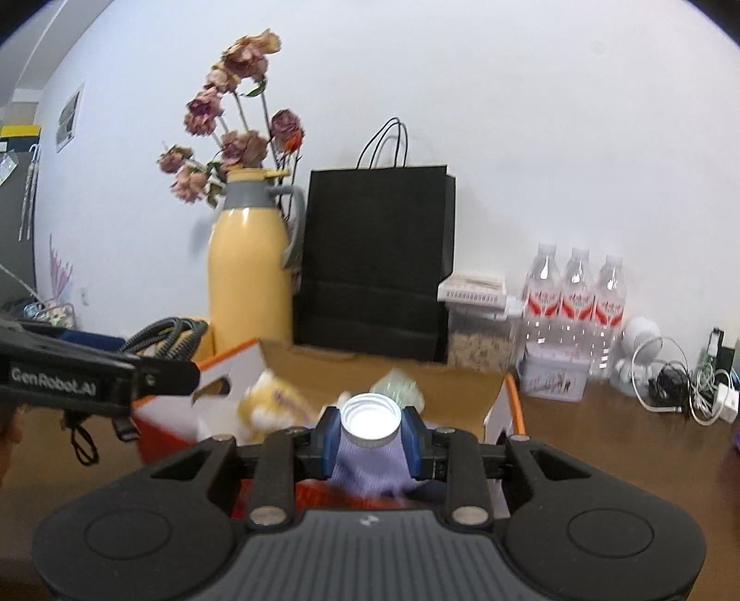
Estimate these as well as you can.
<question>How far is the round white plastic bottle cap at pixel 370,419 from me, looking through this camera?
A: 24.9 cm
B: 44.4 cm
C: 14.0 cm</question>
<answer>C</answer>
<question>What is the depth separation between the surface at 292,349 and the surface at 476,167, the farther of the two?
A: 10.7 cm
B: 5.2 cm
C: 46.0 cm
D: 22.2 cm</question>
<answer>A</answer>
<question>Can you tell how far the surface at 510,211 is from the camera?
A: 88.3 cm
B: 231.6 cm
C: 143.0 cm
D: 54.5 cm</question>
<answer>D</answer>
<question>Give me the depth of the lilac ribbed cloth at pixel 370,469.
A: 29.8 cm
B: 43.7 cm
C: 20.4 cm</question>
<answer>C</answer>
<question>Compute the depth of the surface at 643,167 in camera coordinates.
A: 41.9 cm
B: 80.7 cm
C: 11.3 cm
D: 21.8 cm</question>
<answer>A</answer>
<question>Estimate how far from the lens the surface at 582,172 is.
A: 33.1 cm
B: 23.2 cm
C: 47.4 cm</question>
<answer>C</answer>
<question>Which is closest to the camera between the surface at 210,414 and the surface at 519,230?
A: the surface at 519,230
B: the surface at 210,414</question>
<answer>B</answer>
